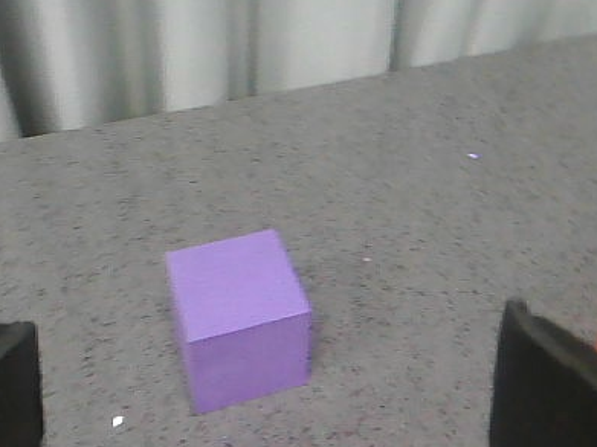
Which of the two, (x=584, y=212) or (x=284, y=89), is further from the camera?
(x=284, y=89)

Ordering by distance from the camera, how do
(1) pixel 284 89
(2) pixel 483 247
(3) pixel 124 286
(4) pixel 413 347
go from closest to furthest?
(4) pixel 413 347 < (3) pixel 124 286 < (2) pixel 483 247 < (1) pixel 284 89

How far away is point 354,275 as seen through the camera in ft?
1.501

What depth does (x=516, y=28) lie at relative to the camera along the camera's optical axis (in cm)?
65.8

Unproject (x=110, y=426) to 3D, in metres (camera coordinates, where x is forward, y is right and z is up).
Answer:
(0.378, -0.095, -0.102)

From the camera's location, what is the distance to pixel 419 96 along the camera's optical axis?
1.962ft

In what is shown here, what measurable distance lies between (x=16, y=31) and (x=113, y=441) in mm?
318

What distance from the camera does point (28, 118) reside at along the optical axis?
0.575 metres

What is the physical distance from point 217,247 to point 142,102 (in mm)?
270

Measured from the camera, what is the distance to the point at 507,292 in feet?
1.482

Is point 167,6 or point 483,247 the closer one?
point 483,247

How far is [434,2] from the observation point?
23.88 inches

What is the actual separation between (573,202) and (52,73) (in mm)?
382

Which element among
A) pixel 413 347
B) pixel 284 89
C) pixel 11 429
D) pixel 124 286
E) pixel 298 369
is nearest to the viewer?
pixel 11 429

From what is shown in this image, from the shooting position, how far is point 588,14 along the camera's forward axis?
2.261ft

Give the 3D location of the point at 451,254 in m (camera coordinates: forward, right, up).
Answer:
(0.473, 0.095, -0.019)

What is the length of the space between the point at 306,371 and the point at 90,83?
30.3 cm

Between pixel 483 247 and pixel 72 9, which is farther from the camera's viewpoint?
pixel 72 9

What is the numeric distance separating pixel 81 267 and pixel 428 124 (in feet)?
0.912

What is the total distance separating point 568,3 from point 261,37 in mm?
281

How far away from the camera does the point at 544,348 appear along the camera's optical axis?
0.096 metres

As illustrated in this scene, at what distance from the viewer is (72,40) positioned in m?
0.532

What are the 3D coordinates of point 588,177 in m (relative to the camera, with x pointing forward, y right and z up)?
(0.530, 0.200, 0.032)
